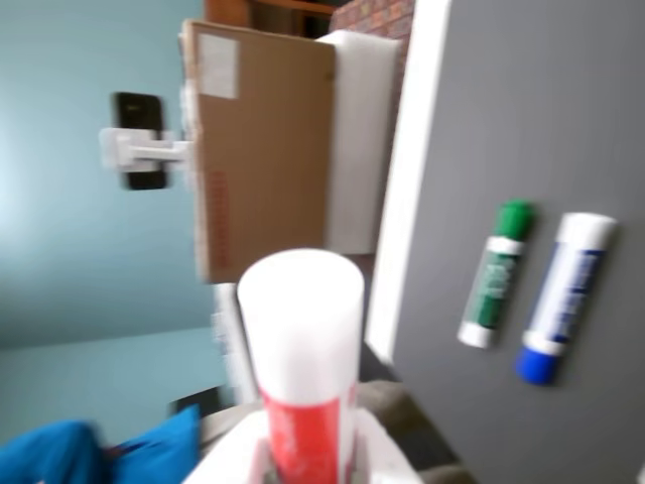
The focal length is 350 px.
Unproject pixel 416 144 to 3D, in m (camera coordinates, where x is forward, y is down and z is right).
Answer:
(0.369, -0.108, 0.101)

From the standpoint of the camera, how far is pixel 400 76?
0.674 meters

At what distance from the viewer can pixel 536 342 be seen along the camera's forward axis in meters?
0.227

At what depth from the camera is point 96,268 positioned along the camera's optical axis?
2.463 meters

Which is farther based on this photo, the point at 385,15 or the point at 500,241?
the point at 385,15

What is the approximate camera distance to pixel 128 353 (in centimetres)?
266.1

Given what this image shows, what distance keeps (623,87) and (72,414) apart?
2827 millimetres

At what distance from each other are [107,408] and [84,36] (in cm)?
222.1

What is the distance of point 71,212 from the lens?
2.274m

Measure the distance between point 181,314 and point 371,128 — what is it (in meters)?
2.591

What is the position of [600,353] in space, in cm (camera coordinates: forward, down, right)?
(20.5, 6.3, 16.5)

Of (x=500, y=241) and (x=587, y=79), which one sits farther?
(x=500, y=241)

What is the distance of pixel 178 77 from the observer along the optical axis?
7.174 ft

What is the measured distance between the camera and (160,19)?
2039mm

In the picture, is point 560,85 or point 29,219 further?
point 29,219

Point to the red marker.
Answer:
(302, 373)

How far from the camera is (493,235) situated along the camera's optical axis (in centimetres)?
27.8

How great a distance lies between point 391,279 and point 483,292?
6.38 inches
